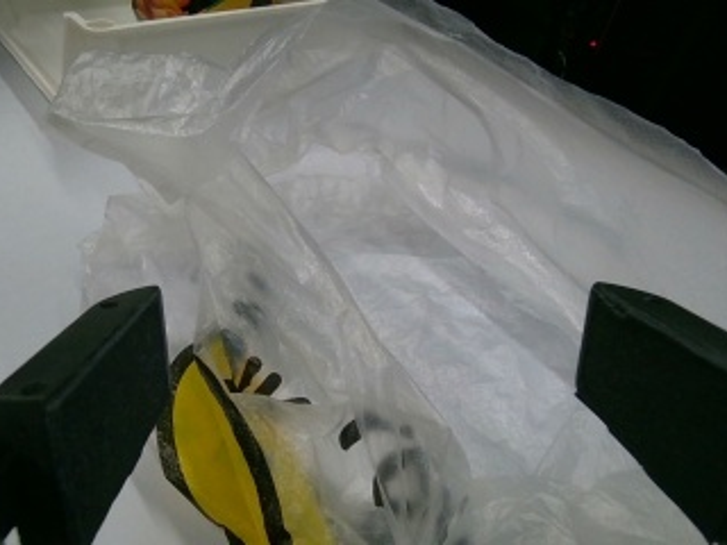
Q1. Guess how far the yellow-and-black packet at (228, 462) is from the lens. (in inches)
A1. 5.6

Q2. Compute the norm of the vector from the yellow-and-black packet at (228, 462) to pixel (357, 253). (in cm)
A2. 16.0

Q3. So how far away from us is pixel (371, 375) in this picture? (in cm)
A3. 15.3

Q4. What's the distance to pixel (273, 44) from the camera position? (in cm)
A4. 20.0

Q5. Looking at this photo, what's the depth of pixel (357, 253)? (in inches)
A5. 11.2

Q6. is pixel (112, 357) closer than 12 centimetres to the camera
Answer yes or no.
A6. Yes.

